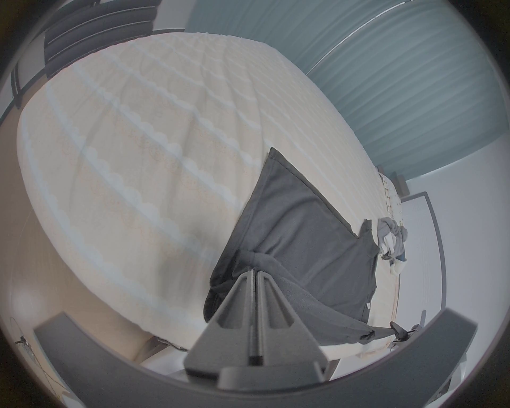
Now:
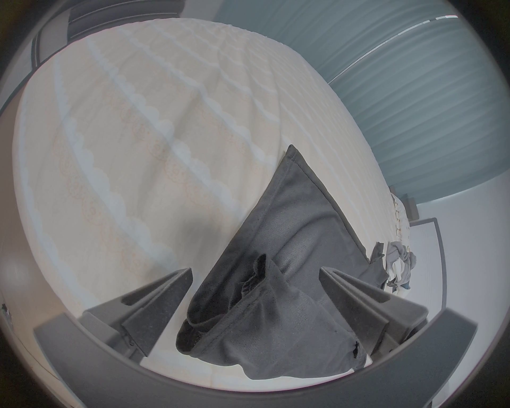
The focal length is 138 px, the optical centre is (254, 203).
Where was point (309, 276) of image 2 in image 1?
[299, 250]
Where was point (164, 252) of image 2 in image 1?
[190, 239]
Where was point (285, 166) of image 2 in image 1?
[269, 165]
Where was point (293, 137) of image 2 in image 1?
[274, 139]
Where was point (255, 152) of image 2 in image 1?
[244, 158]
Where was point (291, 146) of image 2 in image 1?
[272, 148]
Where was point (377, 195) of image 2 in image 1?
[361, 177]
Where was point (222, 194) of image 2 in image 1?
[224, 193]
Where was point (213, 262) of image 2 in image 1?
[225, 242]
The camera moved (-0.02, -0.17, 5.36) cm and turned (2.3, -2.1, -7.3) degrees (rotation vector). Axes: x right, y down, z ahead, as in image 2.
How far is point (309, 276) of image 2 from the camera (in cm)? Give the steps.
Same point in image 1: (299, 250)
Lens distortion: too large to triangulate
Estimated depth ≈ 16.7 cm
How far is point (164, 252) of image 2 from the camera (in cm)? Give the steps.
Same point in image 1: (190, 239)
Lens distortion: too large to triangulate
Estimated depth ≈ 9.6 cm
